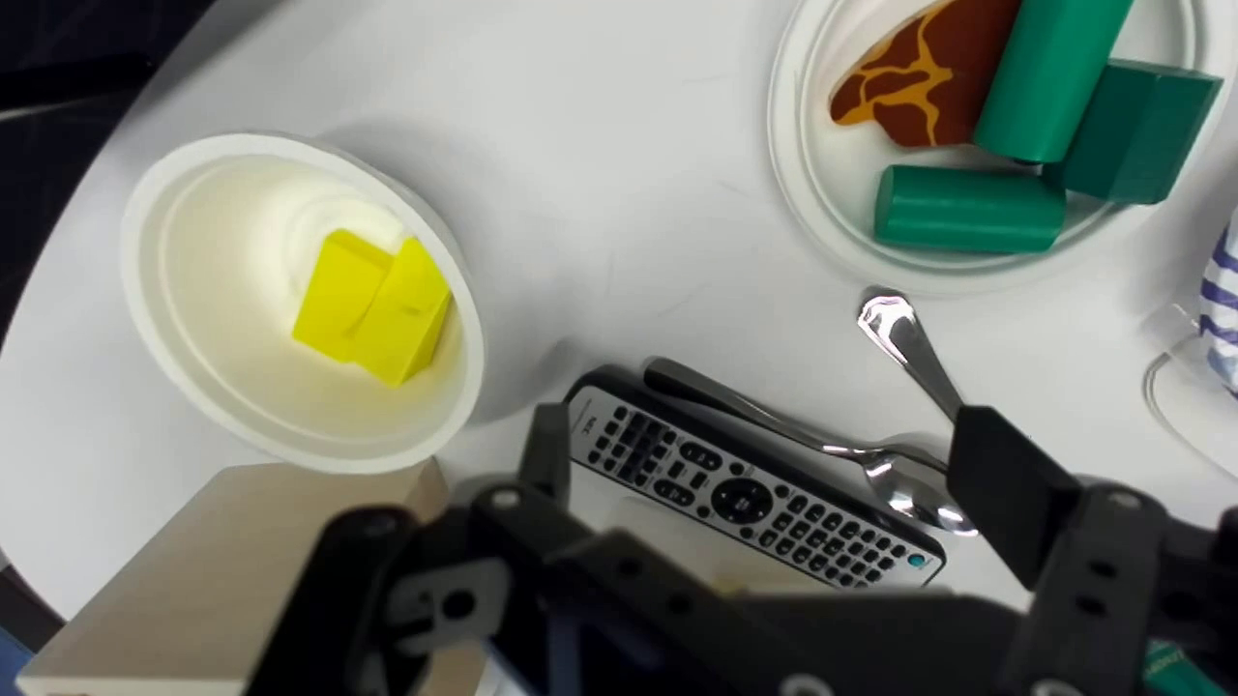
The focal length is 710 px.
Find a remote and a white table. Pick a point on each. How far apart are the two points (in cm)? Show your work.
Remote: at (744, 502), depth ≈ 33.7 cm
White table: at (619, 194), depth ≈ 29.9 cm
Difference across the image ≈ 15.0 cm
Depth difference = 33.7 - 29.9 = 3.8 cm
Distance = √(difference across the image² + depth difference²) = √(15.0² + 3.8²) = 15.5 cm
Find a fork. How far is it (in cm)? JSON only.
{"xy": [914, 352], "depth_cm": 31.3}
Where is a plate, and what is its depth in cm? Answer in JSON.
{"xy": [832, 184], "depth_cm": 27.7}
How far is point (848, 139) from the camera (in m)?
0.270
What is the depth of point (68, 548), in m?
0.481
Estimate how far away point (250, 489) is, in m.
0.391
